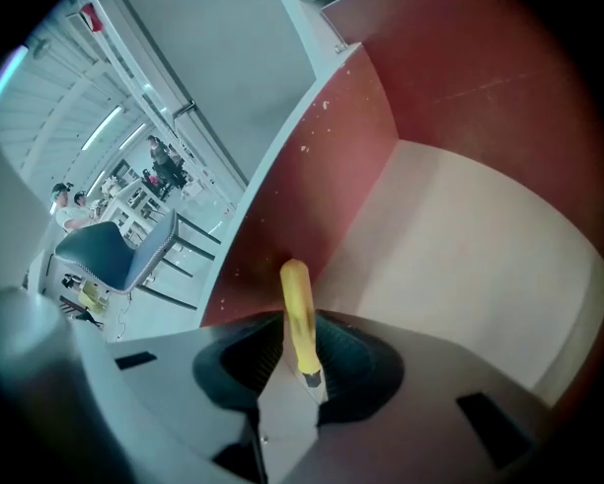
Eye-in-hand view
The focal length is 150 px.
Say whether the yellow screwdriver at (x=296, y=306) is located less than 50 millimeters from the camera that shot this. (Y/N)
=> N.
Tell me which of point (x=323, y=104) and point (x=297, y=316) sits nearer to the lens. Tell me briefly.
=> point (x=323, y=104)
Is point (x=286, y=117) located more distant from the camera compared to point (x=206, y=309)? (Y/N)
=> Y.
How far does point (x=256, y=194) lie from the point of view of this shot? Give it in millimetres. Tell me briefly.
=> About 68 millimeters from the camera.
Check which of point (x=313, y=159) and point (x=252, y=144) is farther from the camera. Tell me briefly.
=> Point (x=252, y=144) is farther.
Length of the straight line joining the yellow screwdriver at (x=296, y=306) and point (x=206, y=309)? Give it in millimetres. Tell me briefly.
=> 62 millimeters or so.
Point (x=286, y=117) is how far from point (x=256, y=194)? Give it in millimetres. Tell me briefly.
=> Just about 480 millimeters.
